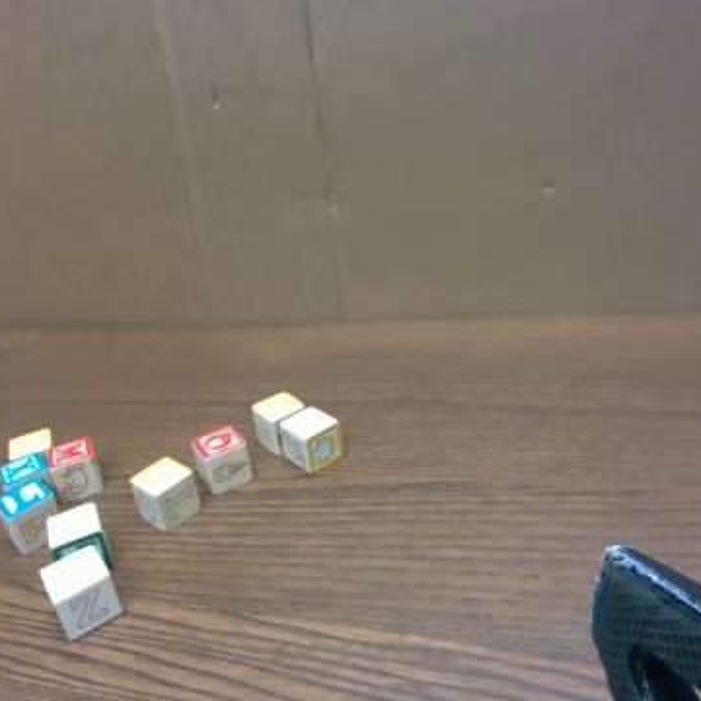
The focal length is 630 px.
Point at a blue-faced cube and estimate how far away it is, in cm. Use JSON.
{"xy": [28, 503], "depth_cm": 39.6}
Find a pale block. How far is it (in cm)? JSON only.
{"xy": [80, 587], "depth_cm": 32.5}
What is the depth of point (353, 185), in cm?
59.1
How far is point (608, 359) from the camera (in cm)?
49.9
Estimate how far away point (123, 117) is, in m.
0.632
